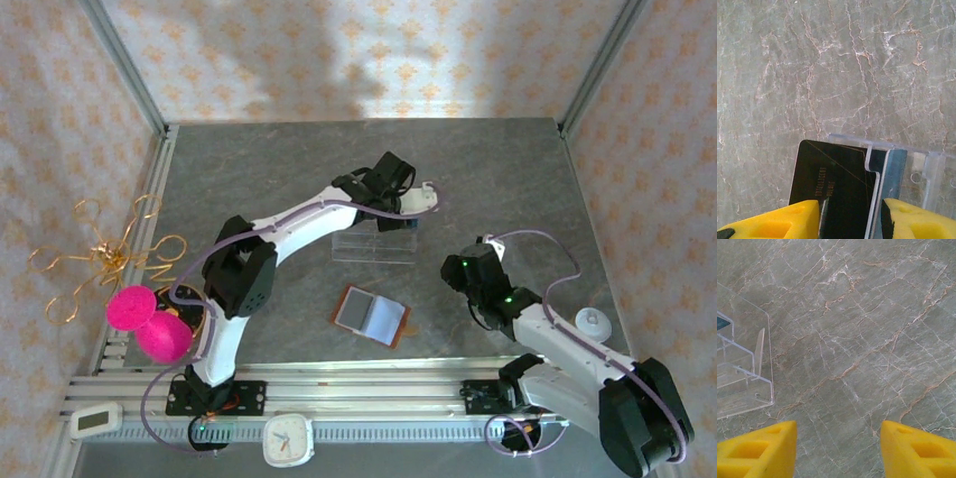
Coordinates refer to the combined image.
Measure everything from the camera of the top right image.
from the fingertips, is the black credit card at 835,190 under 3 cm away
yes
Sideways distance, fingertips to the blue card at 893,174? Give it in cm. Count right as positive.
3
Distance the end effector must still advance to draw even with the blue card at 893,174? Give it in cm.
3
